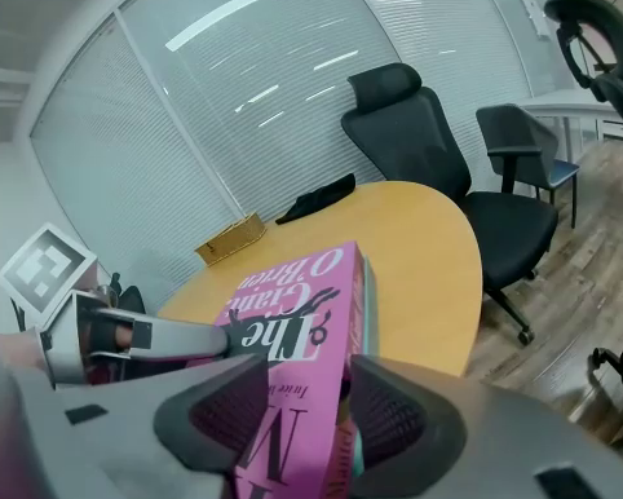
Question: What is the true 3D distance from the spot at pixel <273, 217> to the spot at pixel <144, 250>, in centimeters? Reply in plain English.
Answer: The spot at pixel <273, 217> and the spot at pixel <144, 250> are 79.8 cm apart.

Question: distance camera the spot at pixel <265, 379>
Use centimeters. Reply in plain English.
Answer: The depth of the spot at pixel <265, 379> is 10.1 cm.

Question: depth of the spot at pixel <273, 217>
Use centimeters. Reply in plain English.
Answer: From the lens, the spot at pixel <273, 217> is about 94.7 cm away.

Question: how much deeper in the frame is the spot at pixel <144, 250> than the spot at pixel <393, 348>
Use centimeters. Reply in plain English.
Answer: With the spot at pixel <393, 348> set to zero depth, the spot at pixel <144, 250> sits at 79.1 cm.

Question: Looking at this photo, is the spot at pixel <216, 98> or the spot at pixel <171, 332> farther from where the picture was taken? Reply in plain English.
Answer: Checking the spot at pixel <216, 98> against the spot at pixel <171, 332>, the farther from the camera turns out to be the spot at pixel <216, 98>.

